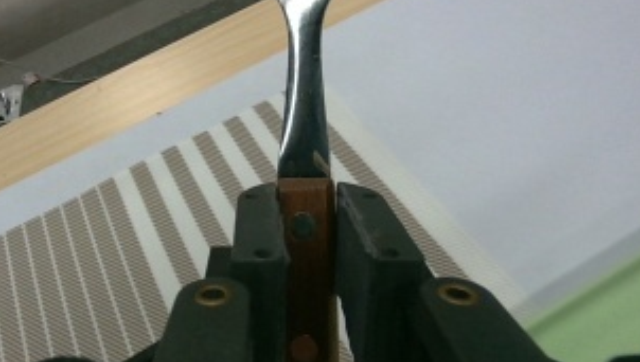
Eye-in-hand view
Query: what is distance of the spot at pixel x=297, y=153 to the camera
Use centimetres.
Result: Roughly 10.7 cm from the viewpoint.
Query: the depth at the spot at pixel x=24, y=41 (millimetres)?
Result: About 1533 mm from the camera.
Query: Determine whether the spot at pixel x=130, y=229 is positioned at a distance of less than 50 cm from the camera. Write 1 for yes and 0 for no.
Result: 1
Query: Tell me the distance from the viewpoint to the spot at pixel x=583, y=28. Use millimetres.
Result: About 341 mm from the camera.
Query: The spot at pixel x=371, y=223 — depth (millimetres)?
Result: That's 88 mm.
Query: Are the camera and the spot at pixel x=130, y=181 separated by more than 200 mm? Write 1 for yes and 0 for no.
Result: 1
